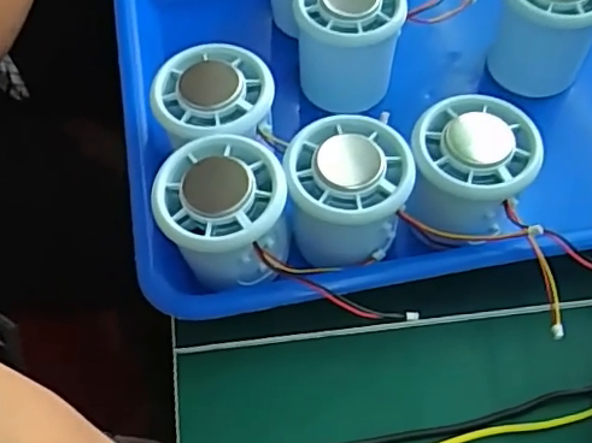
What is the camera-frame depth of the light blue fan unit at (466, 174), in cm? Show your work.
Opposite edges: (475, 94), (475, 236)
True span across the line of sight ≈ 6.5 cm
Span in pixels = 236 - 94 = 142 px
Focal length ≈ 670 px
Distance = focal length · true span / span in pixels = 670 · 6.5 / 142 = 30.7 cm
